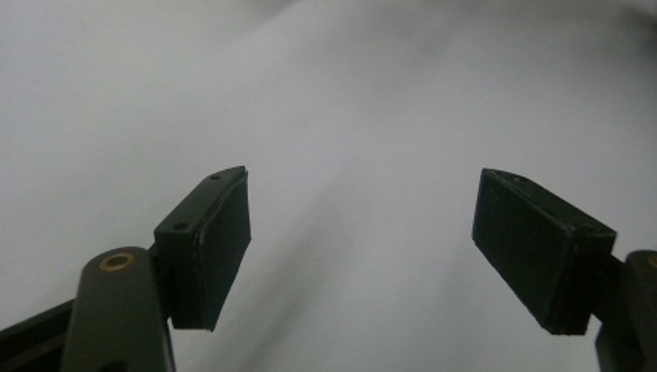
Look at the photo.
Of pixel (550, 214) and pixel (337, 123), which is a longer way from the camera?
Pixel (337, 123)
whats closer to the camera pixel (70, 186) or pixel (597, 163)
Pixel (70, 186)
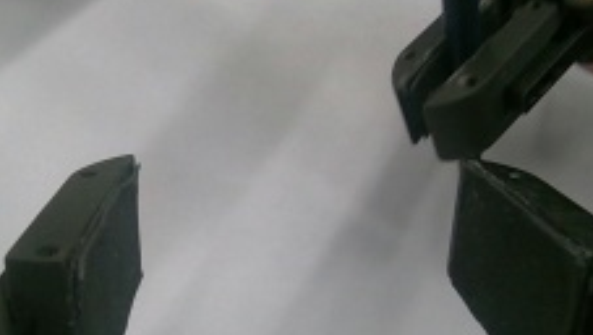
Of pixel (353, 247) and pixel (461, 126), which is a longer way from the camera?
Pixel (353, 247)
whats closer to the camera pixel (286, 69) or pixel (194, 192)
Pixel (194, 192)
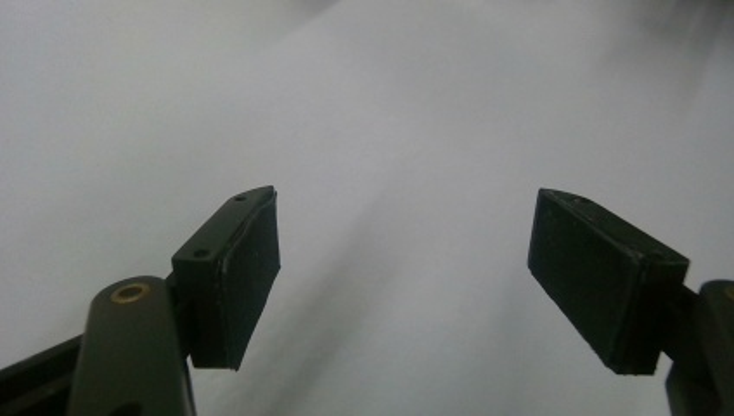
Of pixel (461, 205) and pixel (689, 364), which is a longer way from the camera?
Pixel (461, 205)
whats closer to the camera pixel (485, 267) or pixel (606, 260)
Pixel (606, 260)
